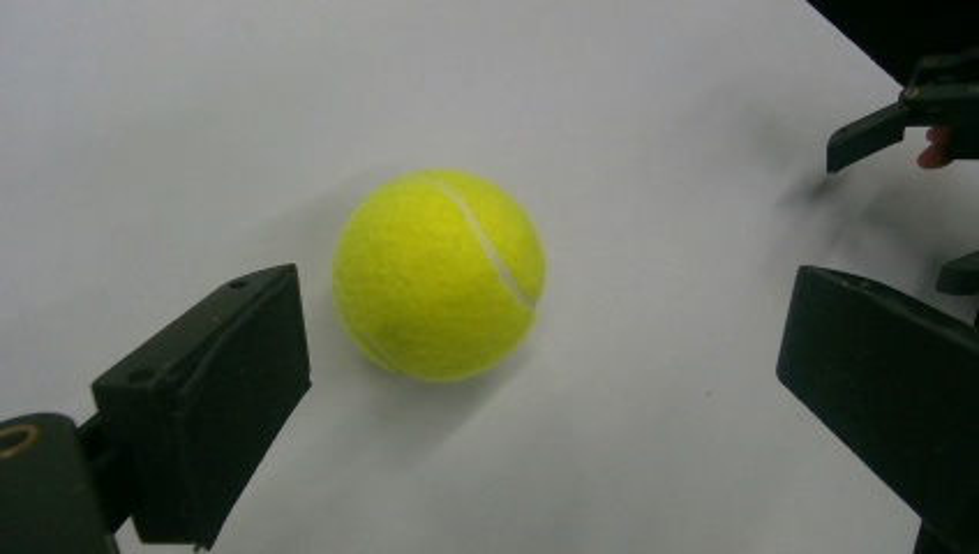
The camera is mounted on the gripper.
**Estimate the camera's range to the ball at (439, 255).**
The camera is 132mm from the ball at (439, 255).

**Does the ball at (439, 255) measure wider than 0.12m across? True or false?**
false

